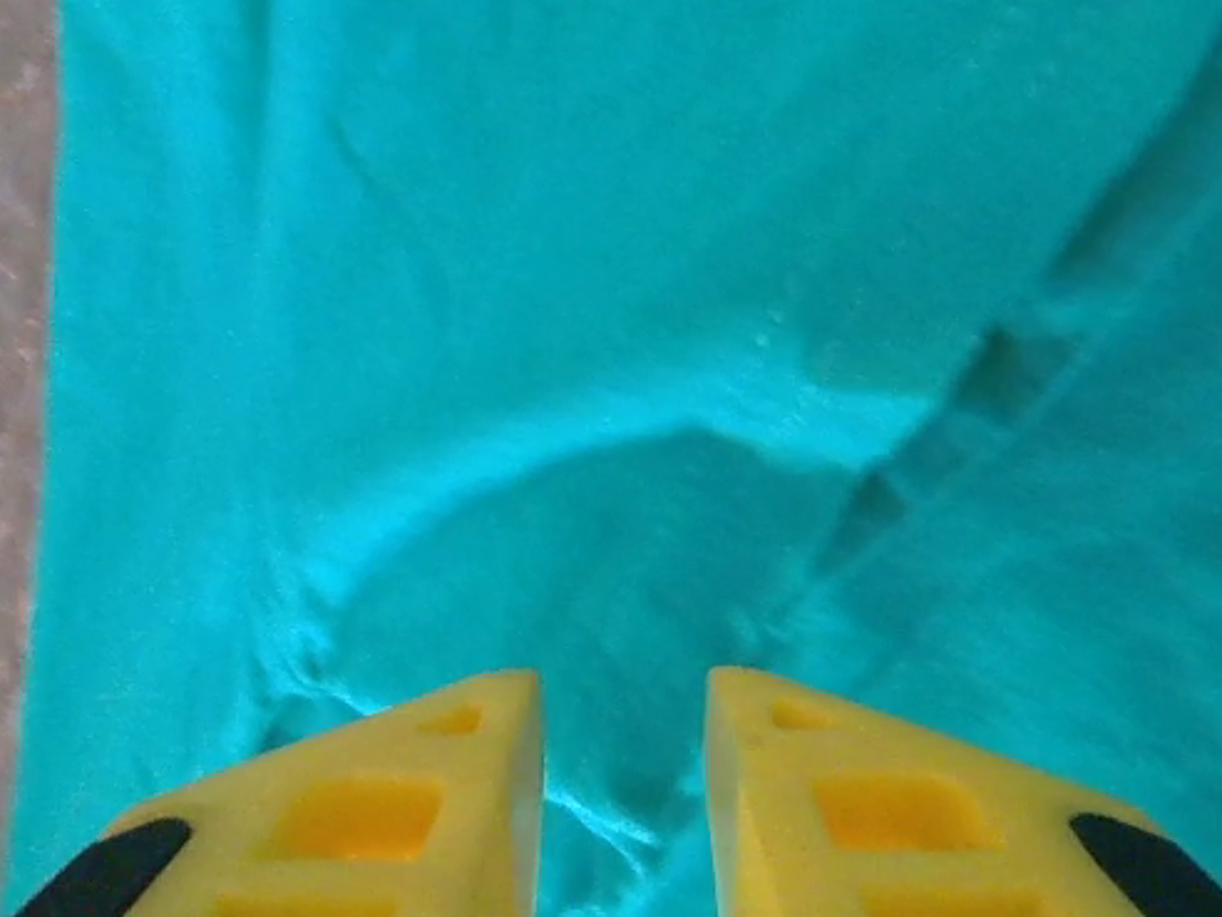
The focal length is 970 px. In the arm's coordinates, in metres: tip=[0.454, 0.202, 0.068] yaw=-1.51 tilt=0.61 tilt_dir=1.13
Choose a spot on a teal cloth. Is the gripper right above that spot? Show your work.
Teal cloth: pixel (669, 219)
Spot straight below the gripper: (784, 571)
Offset right in the image ≈ -0.017 m
Offset up in the image ≈ 0.045 m
Image right, in the arm's axes = (cos(yaw), sin(yaw)) = (cos(-1.51), sin(-1.51)) = (0.061, -0.998)
Image up, in the arm's axes = (-sin(yaw), cos(yaw)) = (0.998, 0.061)
Move = offset right × image right + offset up × image up = -0.017 × (0.061, -0.998) + 0.045 × (0.998, 0.061) = (0.044, 0.020) m
Goal = tip + move = (0.454, 0.202) + (0.044, 0.020) = (0.498, 0.222) m
Length of the move = √(0.044² + 0.020²) = 0.048 m
Lined up (within 0.02 m)? 0.048 ≥ 0.02, so no
